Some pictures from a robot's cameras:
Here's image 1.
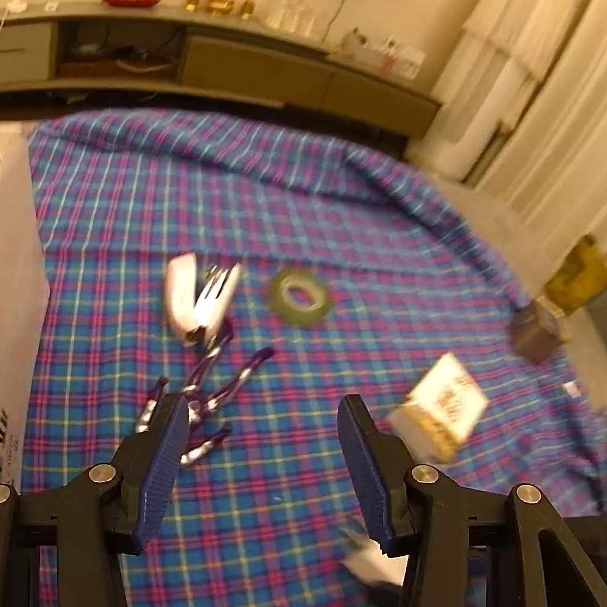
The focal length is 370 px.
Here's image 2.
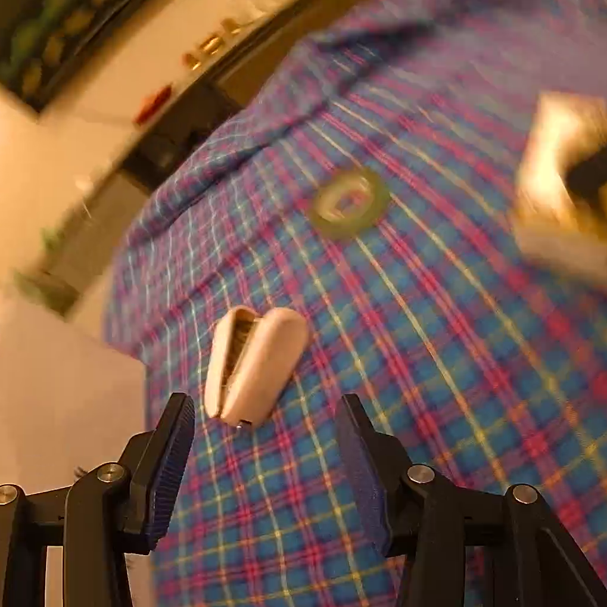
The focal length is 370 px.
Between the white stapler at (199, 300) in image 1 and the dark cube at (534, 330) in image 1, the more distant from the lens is the dark cube.
